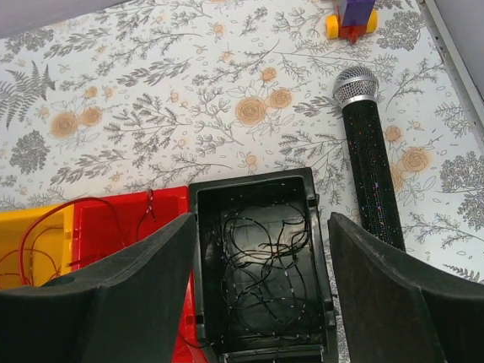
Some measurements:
Can you confirm the flowered table cloth at <200, 79> lies to the right of the end effector? Answer: no
The black microphone at <355, 85> sideways from the fingers: how far (cm)? Just the number. Count right as positive. Answer: 9.8
In 3D, how far are the fingertips from the yellow plastic bin at <48, 246> (cm)? Just the number. Answer: 37.1
Tell me how far into the scene the flowered table cloth at <200, 79> sits, measured from the camera. Measure in cm. Just the number. Answer: 44.4
